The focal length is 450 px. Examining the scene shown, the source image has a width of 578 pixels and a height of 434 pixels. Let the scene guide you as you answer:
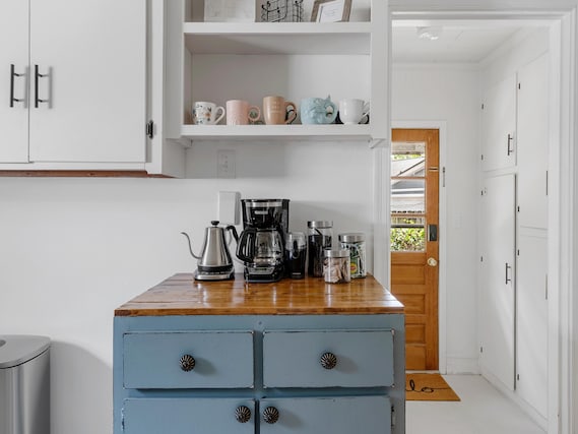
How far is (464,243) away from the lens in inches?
153

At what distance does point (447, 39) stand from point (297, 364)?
112 inches

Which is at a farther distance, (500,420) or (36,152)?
(500,420)

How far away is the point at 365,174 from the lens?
1874mm

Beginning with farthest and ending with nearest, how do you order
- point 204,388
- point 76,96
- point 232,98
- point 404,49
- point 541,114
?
point 404,49 > point 541,114 > point 232,98 > point 76,96 > point 204,388

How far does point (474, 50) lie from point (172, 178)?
276 centimetres

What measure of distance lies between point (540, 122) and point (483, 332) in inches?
71.2

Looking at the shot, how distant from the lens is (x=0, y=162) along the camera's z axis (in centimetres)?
153

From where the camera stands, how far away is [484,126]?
3761 millimetres

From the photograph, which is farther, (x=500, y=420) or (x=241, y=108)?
(x=500, y=420)

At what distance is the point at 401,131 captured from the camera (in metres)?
3.91

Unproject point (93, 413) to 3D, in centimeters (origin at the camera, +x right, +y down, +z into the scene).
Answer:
(-81, 81, 189)

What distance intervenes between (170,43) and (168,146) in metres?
0.36

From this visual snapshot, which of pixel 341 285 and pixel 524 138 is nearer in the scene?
pixel 341 285

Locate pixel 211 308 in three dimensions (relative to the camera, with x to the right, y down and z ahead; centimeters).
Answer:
(-21, 25, 126)

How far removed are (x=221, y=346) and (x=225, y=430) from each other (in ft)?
0.75

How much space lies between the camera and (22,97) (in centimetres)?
153

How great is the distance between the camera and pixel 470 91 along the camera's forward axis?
385cm

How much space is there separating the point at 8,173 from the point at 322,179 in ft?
3.93

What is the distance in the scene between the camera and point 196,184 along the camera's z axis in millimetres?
1875

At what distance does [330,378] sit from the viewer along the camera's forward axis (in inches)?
48.8

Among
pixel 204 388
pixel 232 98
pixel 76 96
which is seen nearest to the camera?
pixel 204 388

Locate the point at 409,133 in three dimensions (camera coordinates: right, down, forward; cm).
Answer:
(104, -72, 391)
